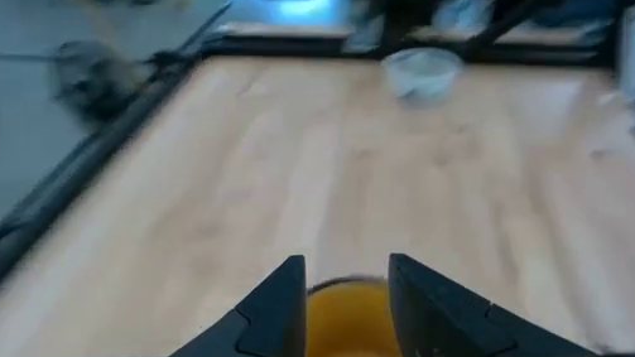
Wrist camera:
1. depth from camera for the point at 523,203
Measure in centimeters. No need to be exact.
Around 47 centimetres
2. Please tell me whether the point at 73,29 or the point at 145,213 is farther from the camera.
The point at 73,29
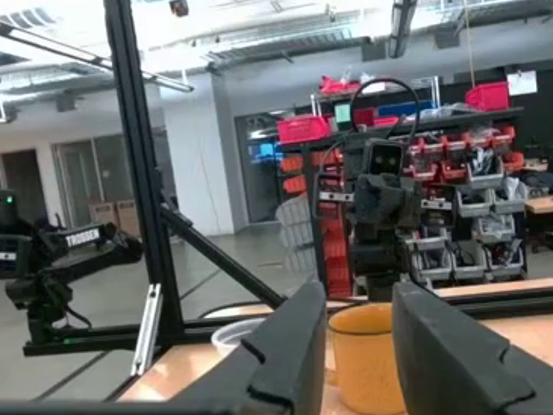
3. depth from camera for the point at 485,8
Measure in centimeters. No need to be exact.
Around 467 centimetres
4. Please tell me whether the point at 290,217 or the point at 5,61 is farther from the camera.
The point at 5,61
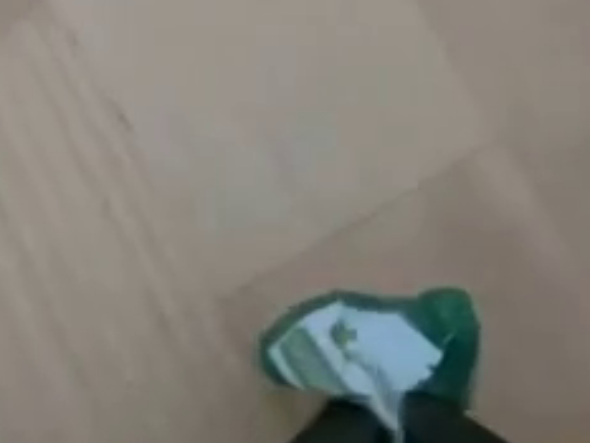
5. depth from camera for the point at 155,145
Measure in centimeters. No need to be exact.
Around 12 centimetres
